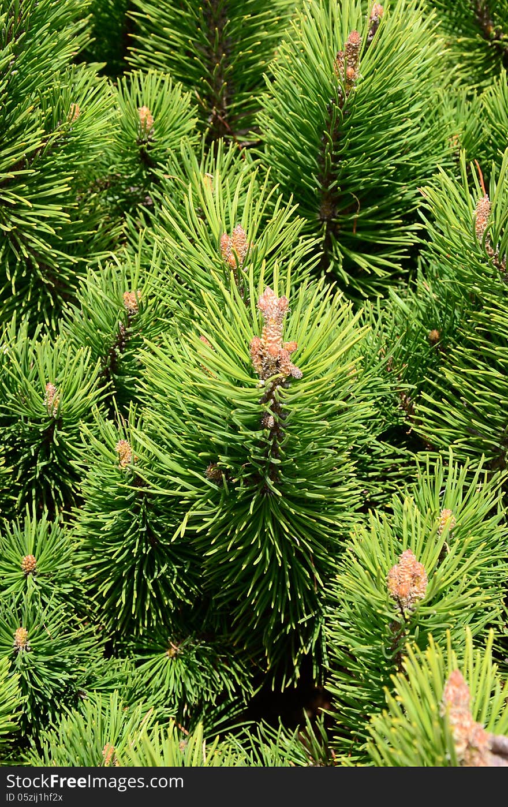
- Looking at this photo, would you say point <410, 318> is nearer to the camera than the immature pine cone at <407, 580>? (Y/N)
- N
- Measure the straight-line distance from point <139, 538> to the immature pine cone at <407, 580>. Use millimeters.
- 136 millimeters
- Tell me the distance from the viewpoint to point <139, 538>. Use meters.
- 0.478 meters
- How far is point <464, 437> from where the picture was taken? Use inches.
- 18.8 inches
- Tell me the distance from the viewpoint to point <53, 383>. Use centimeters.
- 50.1 centimeters
